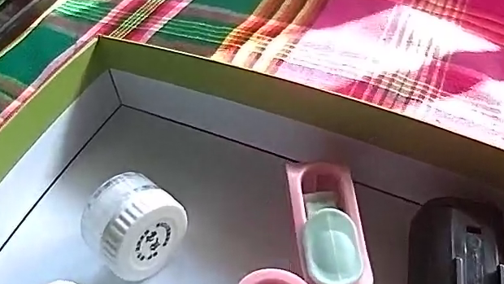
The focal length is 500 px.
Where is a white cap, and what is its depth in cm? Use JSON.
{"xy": [136, 226], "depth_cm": 12.9}
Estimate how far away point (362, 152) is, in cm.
14.9
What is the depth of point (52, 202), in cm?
16.4
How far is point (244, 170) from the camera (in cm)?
16.7
